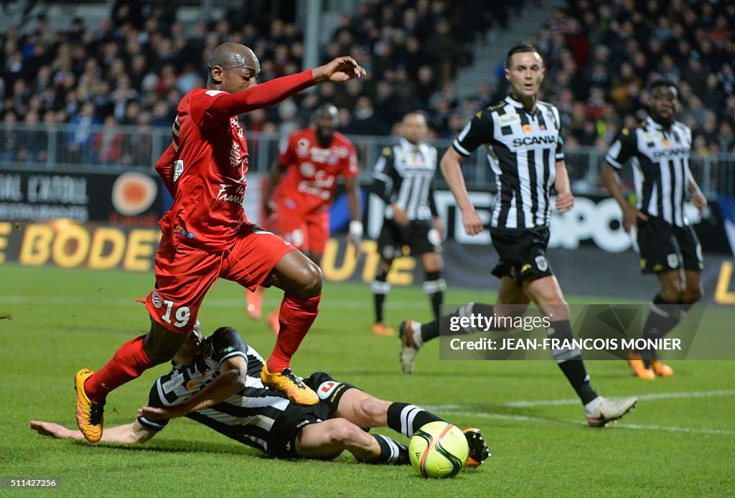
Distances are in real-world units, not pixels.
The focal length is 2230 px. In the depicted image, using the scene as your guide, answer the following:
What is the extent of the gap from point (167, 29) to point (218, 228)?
134 feet

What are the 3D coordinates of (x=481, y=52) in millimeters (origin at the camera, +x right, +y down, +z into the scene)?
(2523, -4370, 49406)

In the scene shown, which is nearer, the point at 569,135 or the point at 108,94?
the point at 569,135

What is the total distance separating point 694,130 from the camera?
121 ft

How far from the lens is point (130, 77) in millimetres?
50156

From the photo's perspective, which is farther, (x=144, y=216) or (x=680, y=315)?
(x=144, y=216)

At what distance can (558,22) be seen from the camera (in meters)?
43.7

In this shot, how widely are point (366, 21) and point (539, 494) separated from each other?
37.6 m

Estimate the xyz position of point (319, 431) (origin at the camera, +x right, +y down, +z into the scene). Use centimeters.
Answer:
(-24, 91, 1105)

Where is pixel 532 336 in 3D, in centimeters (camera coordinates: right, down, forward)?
(172, 92, 2328)

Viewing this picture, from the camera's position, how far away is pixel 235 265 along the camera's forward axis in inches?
469

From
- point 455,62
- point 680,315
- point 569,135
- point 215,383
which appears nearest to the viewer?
point 215,383

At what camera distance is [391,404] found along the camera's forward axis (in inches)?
444

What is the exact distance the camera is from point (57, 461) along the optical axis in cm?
1084

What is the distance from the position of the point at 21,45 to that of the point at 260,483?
4475cm

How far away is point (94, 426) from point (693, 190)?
9.12 m

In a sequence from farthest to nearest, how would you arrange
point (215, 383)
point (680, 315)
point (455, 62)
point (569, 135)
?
point (455, 62), point (569, 135), point (680, 315), point (215, 383)

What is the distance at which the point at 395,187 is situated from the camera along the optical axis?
26578 mm

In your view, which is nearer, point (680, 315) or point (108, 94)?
point (680, 315)

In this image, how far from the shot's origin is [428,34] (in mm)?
46156

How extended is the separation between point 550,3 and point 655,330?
30.4 meters

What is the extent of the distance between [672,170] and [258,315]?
292 inches

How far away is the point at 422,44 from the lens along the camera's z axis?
151 ft
